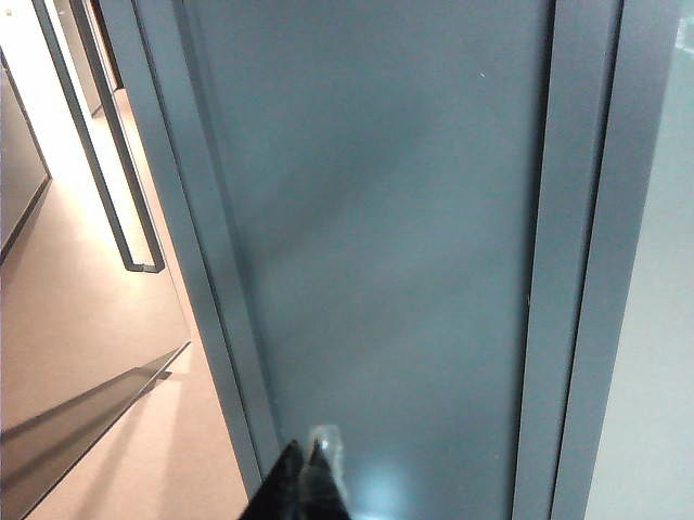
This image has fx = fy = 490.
real distance the door frame post @ 217,272 to the dark grey wall panel @ 378,217: 0.140 m
foreground pick, the dark grey wall panel @ 378,217 vs point 320,389: the dark grey wall panel @ 378,217
viewer distance to the door frame post @ 217,272: 0.379 m
range to point 609,366: 0.322 m
distance from camera to point 455,155: 0.288 m
distance camera to point 504,25: 0.253 m
sensor-to-point 431,239 distance: 0.317 m
point 451,126 z-depth: 0.281 m
